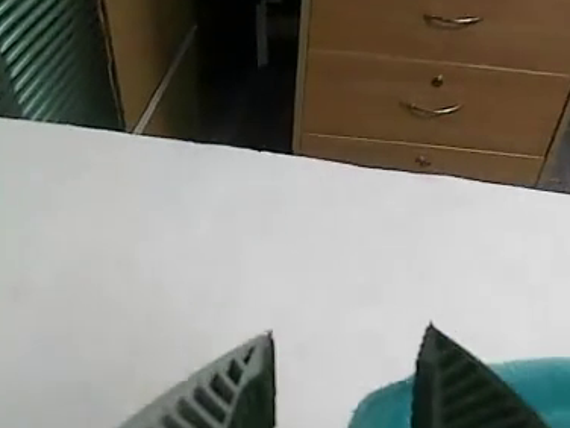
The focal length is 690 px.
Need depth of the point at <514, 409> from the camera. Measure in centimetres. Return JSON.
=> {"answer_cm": 10.3}
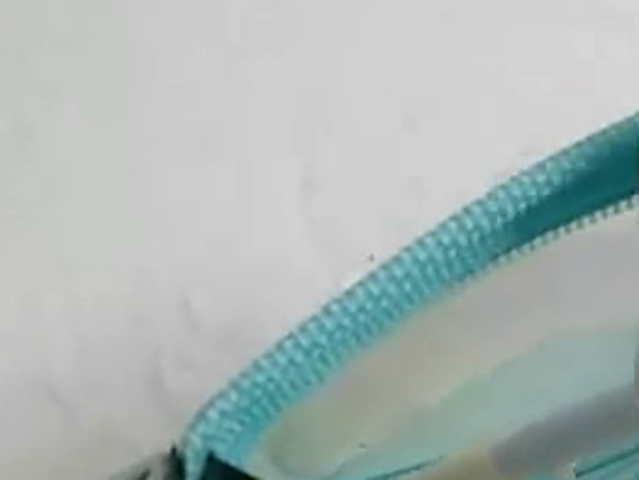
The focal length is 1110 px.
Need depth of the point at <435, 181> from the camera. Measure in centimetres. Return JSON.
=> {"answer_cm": 31.6}
